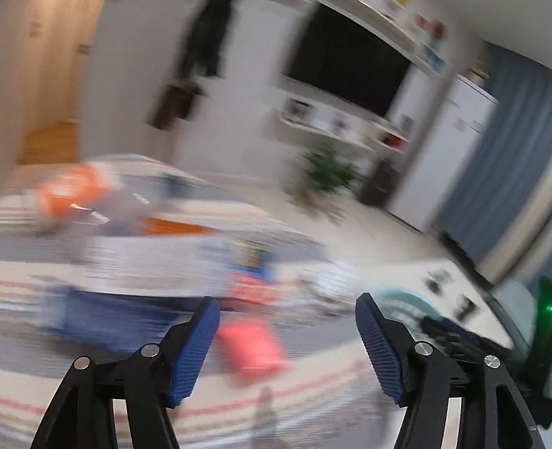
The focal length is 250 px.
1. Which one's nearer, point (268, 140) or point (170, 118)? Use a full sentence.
For point (268, 140) versus point (170, 118), closer to the camera is point (170, 118).
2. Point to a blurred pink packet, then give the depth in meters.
(251, 350), 0.19m
